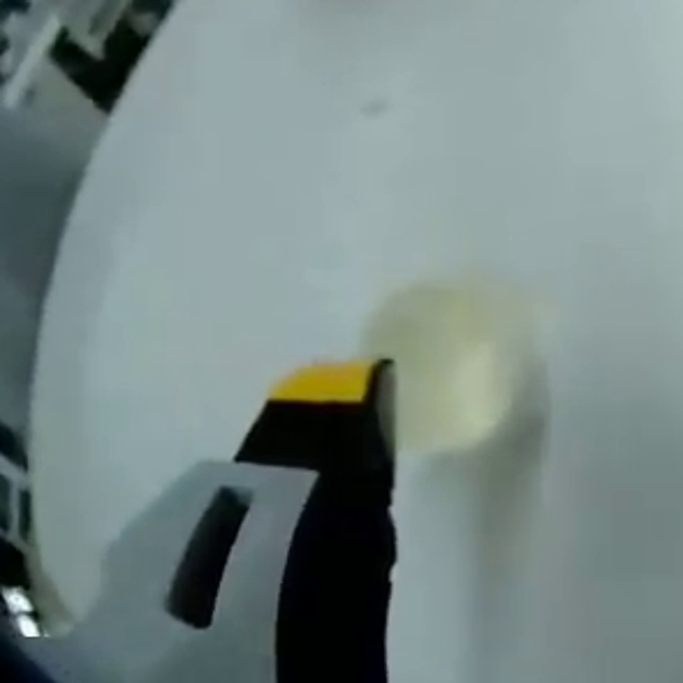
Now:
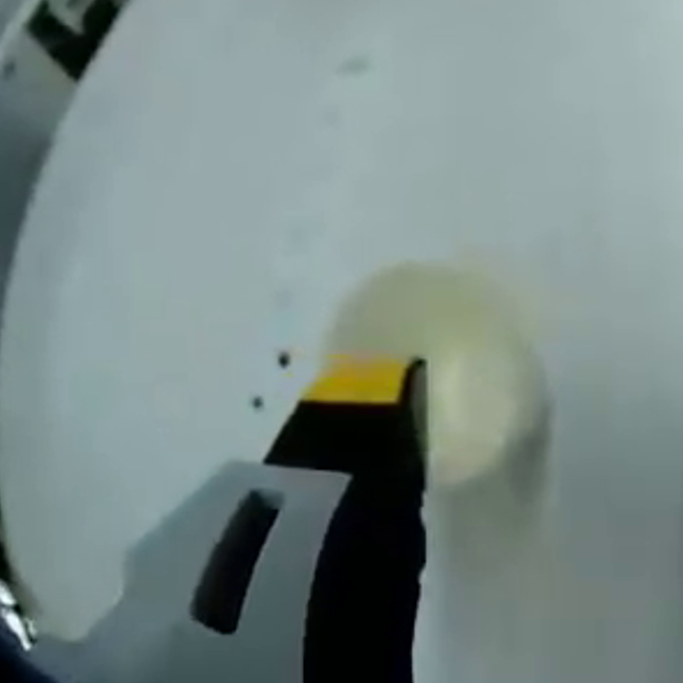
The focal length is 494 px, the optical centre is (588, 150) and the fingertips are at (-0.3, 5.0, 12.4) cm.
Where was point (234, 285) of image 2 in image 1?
[265, 302]
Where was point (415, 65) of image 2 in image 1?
[429, 100]
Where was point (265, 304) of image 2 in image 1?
[290, 317]
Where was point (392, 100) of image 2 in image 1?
[408, 128]
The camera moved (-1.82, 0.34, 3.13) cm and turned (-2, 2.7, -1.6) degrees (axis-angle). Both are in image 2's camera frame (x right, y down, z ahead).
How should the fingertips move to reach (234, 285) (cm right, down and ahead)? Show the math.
Match in image 1: (265, 302)
Lens distortion: too large to triangulate
Estimated depth: about 24.1 cm
Right of the camera: about -22.1 cm
Down from the camera: about 8.4 cm
From the fingertips = (right, down, depth) - fingertips = (-22.1, 8.4, 24.1) - (-0.3, 5.0, 12.4) = (-21.8, 3.4, 11.7) cm
Would the fingertips close on that exact spot? no
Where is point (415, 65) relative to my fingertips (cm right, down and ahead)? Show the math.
Match in image 1: (429, 100)
Lens distortion: too large to triangulate
Estimated depth: about 30.8 cm
Right of the camera: about -11.4 cm
Down from the camera: about -5.6 cm
From the fingertips = (right, down, depth) - fingertips = (-11.4, -5.6, 30.8) - (-0.3, 5.0, 12.4) = (-11.1, -10.6, 18.4) cm
Would the fingertips close on that exact spot? no
